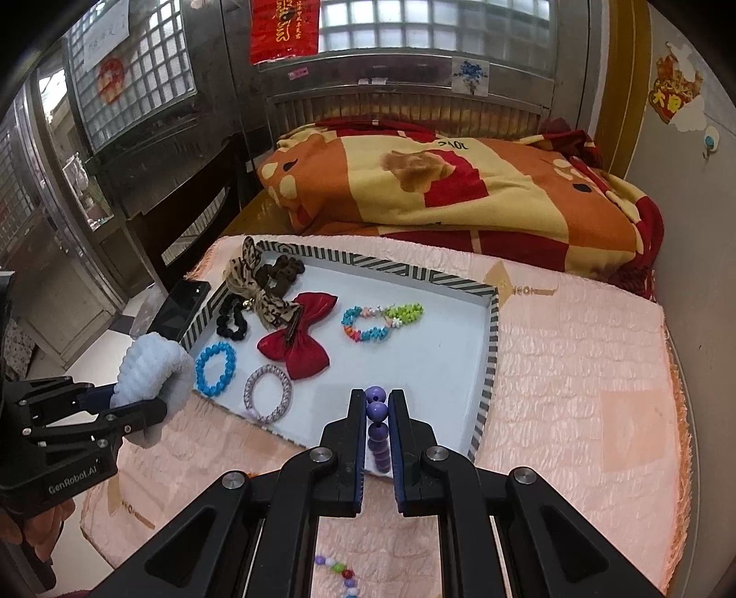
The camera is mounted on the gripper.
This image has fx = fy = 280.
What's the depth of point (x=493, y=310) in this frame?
29 centimetres

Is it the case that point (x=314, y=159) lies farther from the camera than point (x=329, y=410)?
Yes

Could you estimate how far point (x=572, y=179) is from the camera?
32 centimetres

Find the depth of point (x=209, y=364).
30 centimetres

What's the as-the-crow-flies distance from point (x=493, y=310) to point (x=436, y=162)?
23 centimetres

